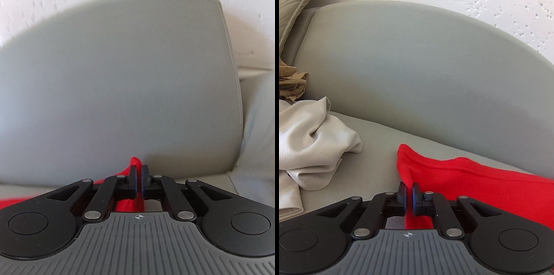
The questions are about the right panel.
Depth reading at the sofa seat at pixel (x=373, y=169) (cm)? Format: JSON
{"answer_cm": 17.3}
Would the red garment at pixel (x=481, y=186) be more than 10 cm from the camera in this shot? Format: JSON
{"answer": true}
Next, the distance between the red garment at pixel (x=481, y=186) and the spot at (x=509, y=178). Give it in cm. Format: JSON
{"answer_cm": 5.6}
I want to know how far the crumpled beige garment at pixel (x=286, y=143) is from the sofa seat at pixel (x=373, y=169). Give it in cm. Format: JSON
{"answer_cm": 10.3}
